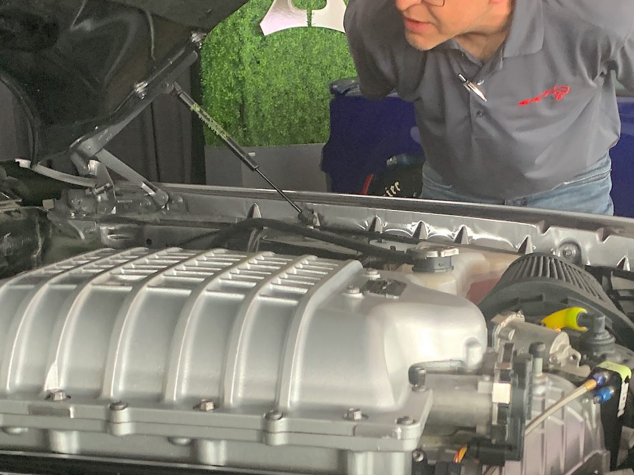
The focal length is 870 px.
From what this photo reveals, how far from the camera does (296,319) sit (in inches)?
37.0

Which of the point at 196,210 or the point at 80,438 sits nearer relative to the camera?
the point at 80,438

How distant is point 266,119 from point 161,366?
4.88 metres

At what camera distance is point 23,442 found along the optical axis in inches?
37.9

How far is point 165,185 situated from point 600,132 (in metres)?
1.18

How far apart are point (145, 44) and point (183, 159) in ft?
14.6

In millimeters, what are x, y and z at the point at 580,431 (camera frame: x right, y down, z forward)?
(349, 256, 1116)

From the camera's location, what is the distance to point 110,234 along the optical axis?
159 centimetres

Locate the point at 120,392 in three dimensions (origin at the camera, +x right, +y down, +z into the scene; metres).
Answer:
(-0.21, 0.17, 0.94)

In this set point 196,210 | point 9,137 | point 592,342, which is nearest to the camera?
point 592,342

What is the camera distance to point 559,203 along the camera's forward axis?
232 cm

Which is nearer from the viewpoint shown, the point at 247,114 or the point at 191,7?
the point at 191,7

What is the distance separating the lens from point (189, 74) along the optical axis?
18.6ft

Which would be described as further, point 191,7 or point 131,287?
point 191,7

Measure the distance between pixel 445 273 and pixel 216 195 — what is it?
0.85 meters

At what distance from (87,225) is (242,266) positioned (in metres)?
0.54

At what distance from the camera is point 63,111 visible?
1.60 meters

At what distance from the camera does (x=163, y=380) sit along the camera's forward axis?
95 centimetres

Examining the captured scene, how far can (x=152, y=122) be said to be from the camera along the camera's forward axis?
563 centimetres

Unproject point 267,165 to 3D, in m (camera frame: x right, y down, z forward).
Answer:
(-0.31, -0.45, 5.70)

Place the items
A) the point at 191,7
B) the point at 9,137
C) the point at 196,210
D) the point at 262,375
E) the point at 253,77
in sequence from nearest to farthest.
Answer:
1. the point at 262,375
2. the point at 191,7
3. the point at 196,210
4. the point at 9,137
5. the point at 253,77

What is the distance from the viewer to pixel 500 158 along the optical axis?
7.53 feet

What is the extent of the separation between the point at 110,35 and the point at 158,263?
0.42 meters
